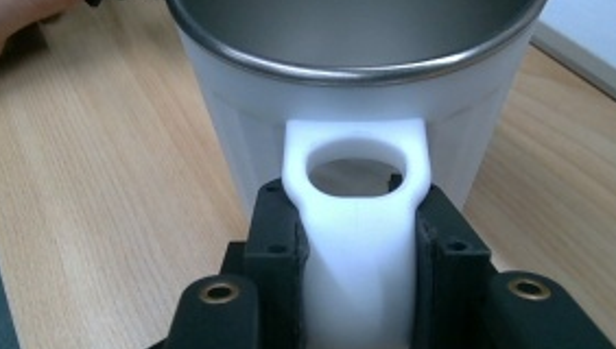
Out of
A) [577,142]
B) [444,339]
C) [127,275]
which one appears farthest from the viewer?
[577,142]

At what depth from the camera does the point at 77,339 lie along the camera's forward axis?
164 mm

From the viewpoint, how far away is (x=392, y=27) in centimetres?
16.1

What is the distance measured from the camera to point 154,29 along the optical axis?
0.256 metres

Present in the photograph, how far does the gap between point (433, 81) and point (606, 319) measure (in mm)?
122

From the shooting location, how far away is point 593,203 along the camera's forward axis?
18.2 centimetres

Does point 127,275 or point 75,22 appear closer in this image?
point 127,275

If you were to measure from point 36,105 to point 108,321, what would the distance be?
0.123 m

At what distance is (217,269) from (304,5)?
0.325ft

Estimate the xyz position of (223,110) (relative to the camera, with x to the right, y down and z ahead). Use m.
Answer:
(-0.020, -0.015, 0.110)

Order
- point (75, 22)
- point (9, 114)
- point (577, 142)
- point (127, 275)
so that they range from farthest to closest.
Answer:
point (75, 22)
point (9, 114)
point (577, 142)
point (127, 275)

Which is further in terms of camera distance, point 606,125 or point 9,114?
point 9,114

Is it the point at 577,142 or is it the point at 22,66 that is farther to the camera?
the point at 22,66

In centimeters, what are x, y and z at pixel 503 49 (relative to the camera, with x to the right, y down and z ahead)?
(3.7, -2.4, 8.9)

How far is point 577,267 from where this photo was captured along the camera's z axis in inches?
6.63

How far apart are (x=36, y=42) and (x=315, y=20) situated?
179mm

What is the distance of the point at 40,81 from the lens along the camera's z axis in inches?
9.40

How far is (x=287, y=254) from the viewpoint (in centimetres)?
7.2

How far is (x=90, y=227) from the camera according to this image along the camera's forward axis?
189 millimetres

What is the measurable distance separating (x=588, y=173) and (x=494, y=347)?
14.9 centimetres

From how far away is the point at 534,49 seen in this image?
23.2 centimetres

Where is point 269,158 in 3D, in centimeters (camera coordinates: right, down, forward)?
(-0.9, -0.4, 11.6)

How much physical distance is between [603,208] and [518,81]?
2.76 inches
